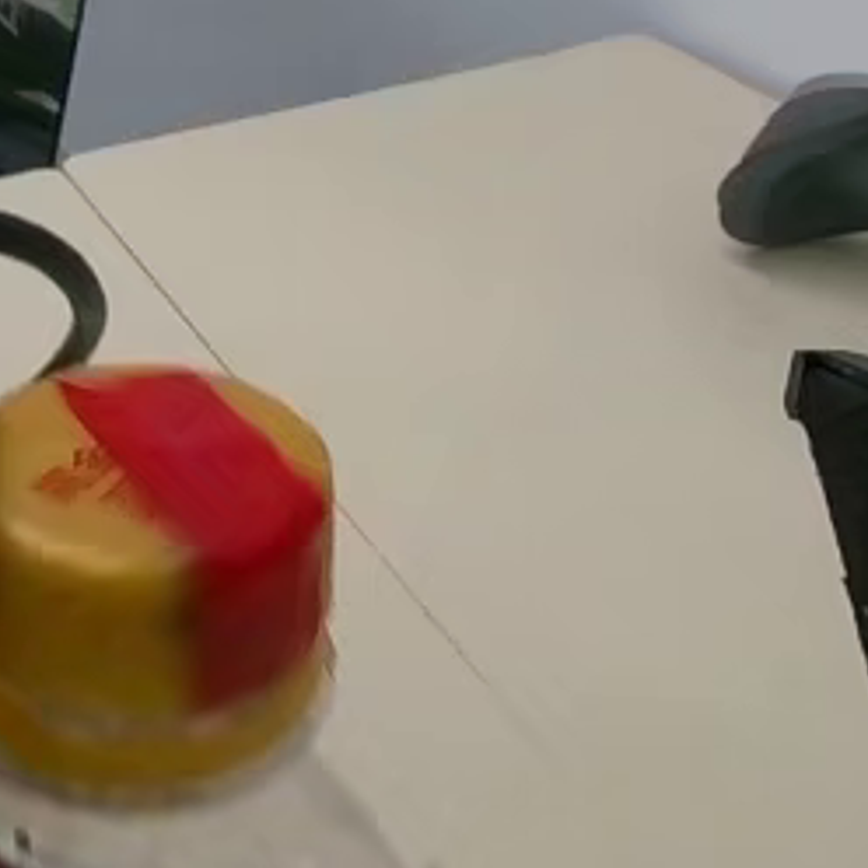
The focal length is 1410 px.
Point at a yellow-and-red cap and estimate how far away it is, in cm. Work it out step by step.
Location: (145, 509)
Edge pixels: (138, 369), (138, 789)
Span in the image = 789 - 369 = 420 px
Real span ~ 3.0 cm
Depth = focal length * real span / span in the image = 1410 * 3.0 / 420 = 10.1 cm
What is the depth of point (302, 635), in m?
0.096
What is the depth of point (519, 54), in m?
0.929
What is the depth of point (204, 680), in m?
0.093
